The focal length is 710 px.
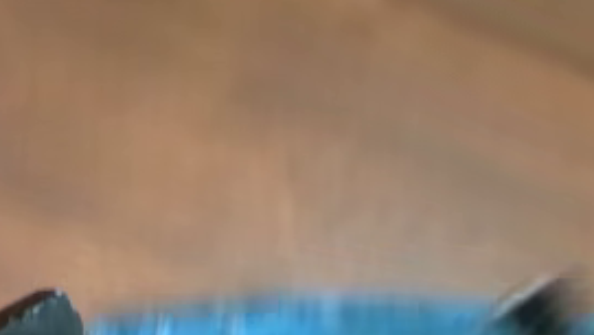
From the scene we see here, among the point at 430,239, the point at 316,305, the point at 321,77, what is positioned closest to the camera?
the point at 316,305

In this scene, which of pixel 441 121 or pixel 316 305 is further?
pixel 441 121

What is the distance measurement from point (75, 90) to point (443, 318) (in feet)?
1.209

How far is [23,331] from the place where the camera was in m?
0.092

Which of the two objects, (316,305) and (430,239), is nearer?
(316,305)

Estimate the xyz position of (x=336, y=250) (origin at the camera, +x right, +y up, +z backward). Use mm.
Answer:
(36, -70, -623)

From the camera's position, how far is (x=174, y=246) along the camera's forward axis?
59.8cm

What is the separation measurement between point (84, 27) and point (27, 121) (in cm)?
10.6

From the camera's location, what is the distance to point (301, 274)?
607 millimetres

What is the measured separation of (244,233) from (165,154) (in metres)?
0.096

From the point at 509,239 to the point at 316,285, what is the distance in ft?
0.628

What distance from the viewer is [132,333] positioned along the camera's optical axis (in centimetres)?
56.2

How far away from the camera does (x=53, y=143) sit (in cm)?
61.8

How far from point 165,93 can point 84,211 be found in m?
0.127

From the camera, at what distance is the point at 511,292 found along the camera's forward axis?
0.636 metres

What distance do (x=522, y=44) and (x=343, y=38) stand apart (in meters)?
0.212

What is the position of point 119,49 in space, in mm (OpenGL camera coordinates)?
(-157, 109, -671)

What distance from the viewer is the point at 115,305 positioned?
1.870 feet

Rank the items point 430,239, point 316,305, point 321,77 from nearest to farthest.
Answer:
point 316,305 → point 430,239 → point 321,77

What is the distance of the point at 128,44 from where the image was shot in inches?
26.56

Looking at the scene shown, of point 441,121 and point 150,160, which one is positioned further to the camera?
point 441,121

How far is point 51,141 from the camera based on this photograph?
618 mm

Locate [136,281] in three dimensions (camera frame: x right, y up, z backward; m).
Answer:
(-0.117, -0.083, -0.580)
